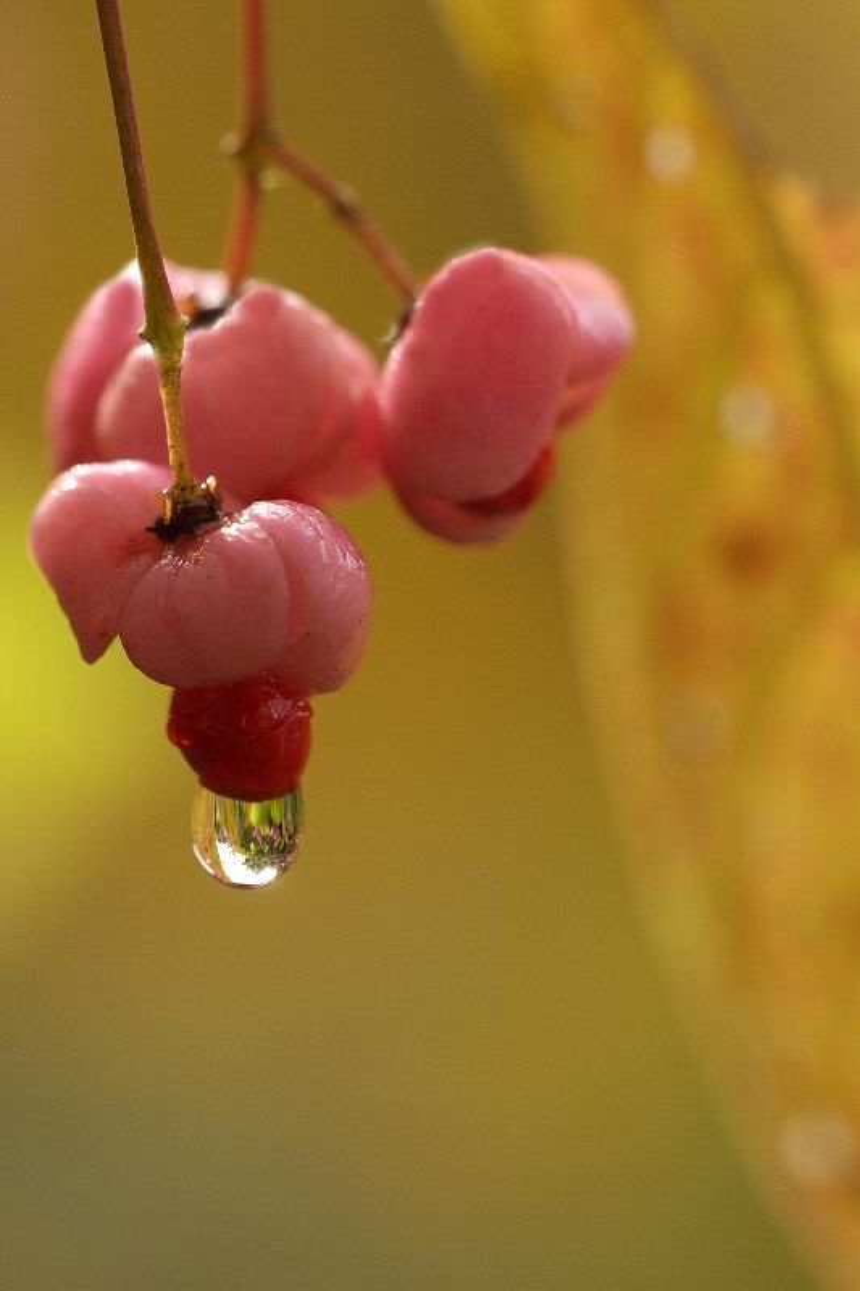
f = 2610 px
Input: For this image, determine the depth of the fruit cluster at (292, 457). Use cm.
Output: 11.0 centimeters from the camera.
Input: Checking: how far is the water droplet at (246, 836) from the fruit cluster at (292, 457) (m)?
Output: I'd say 0.017 meters.
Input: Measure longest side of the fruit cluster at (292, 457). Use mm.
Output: Roughly 26 millimeters.
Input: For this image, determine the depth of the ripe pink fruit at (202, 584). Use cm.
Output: Looks like 9.4 centimeters.
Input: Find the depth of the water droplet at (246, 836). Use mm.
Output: Close to 101 millimeters.
